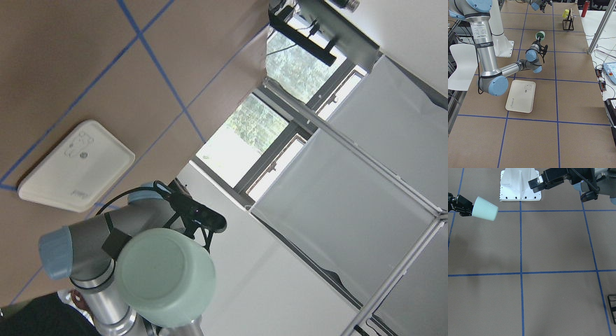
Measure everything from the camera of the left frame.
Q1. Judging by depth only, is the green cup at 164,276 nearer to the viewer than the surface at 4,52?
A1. yes

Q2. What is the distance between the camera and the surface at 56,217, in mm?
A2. approx. 859mm

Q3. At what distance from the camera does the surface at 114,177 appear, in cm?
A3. approx. 95.7cm

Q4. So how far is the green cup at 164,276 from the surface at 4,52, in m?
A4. approx. 0.388m

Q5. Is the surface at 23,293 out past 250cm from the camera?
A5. no

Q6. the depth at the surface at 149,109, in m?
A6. approx. 0.872m

